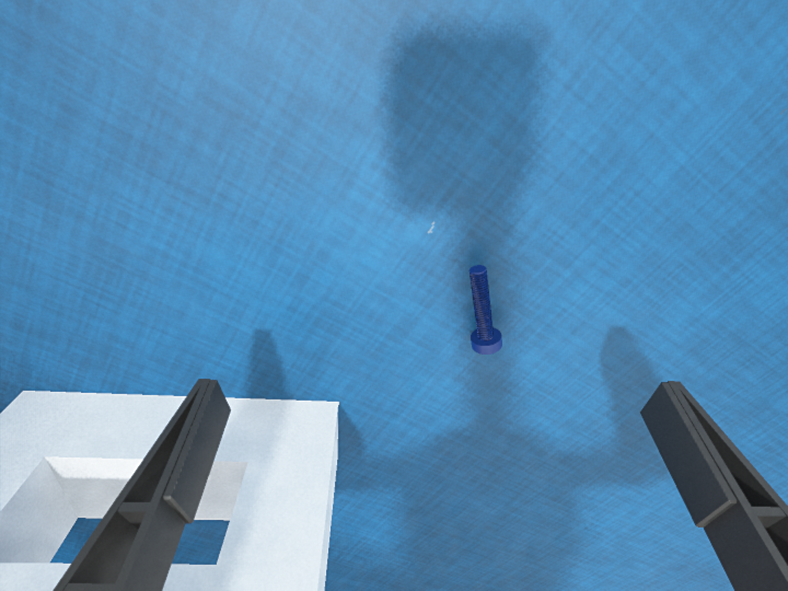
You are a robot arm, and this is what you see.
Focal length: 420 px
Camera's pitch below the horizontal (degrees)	58
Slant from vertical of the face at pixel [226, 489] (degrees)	90
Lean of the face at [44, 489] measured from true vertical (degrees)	0
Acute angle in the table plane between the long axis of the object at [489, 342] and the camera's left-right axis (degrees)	78
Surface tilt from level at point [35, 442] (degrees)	90
